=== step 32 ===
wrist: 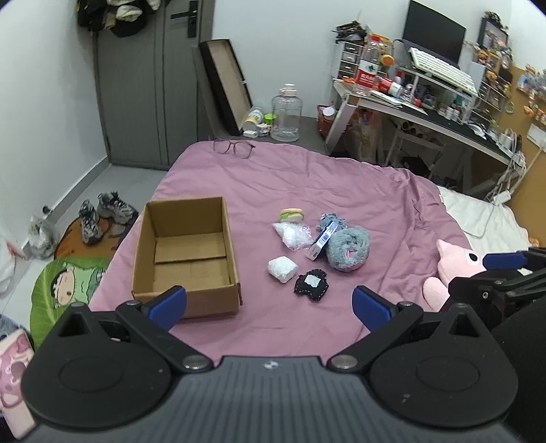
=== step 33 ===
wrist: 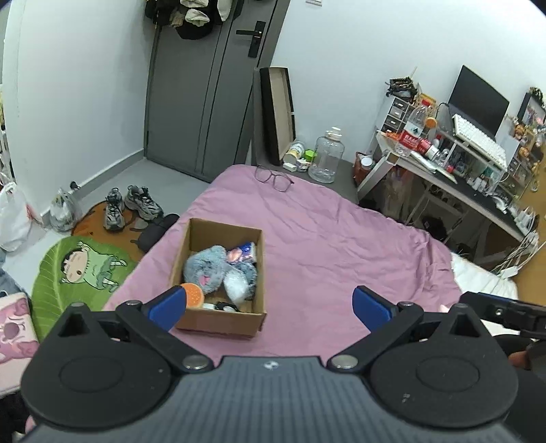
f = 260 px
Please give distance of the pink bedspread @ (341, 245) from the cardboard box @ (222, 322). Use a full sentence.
The pink bedspread @ (341, 245) and the cardboard box @ (222, 322) are 42.8 cm apart.
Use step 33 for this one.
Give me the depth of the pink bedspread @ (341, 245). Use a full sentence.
The depth of the pink bedspread @ (341, 245) is 69.5 cm.
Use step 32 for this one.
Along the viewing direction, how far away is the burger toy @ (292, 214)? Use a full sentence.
The z-distance from the camera to the burger toy @ (292, 214) is 54.7 cm.
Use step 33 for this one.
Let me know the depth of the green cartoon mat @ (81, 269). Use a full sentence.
From where the picture was taken, the green cartoon mat @ (81, 269) is about 87.8 cm away.
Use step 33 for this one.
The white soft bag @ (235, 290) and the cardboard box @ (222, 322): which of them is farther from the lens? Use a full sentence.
Of the white soft bag @ (235, 290) and the cardboard box @ (222, 322), the more distant from the viewpoint is the white soft bag.
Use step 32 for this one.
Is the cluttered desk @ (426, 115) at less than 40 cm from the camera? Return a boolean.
false
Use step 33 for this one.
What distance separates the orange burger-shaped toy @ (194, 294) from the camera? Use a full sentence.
The orange burger-shaped toy @ (194, 294) lies at roughly 41.5 cm from the camera.
